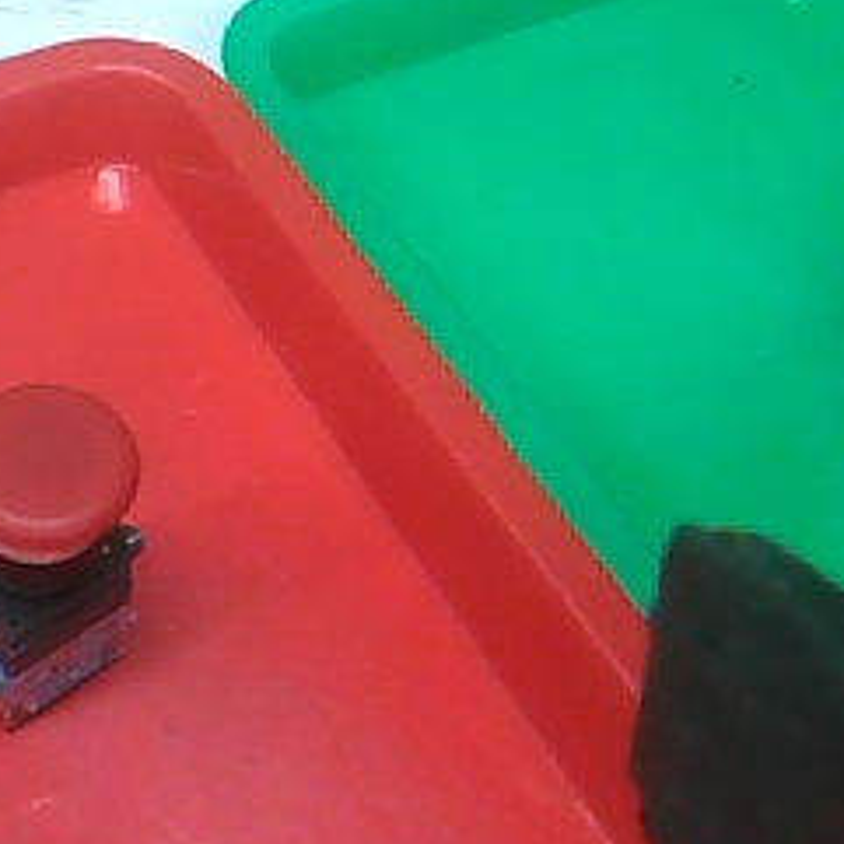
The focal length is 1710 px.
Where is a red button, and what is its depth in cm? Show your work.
Pixel: (43, 464)
Edges: (42, 386), (42, 562)
Size in pixels = 562 - 386 = 176 px
True size ≈ 3.6 cm
Depth = focal length · true size / size in pixels = 1710 · 3.6 / 176 = 35.0 cm
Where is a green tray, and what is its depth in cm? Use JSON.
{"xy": [800, 232], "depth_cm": 50.3}
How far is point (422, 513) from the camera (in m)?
0.41
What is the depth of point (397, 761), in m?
0.38
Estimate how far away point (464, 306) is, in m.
0.47
